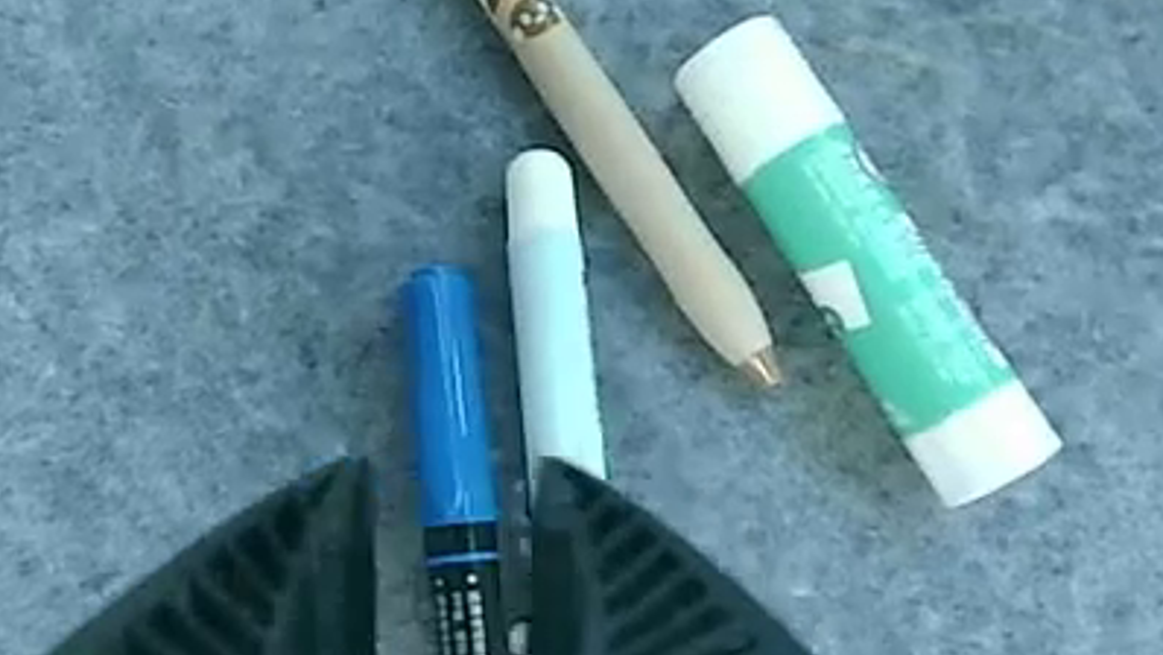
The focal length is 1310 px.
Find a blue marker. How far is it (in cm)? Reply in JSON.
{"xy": [445, 396], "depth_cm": 20.2}
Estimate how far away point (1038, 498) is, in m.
0.207
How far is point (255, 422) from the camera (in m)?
0.207
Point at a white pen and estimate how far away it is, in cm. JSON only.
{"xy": [553, 293], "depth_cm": 20.6}
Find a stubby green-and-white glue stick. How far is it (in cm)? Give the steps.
Position in the image: (866, 264)
Edges: (715, 42), (1010, 484)
Size in the image = √((1010 - 715)² + (484 - 42)²) = 531 px
Actual size ≈ 8.0 cm
Depth = focal length × actual size / size in the image = 1310 × 8.0 / 531 = 19.7 cm
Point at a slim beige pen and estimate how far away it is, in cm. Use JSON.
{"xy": [539, 39], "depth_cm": 21.7}
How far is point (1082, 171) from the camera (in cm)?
22.3
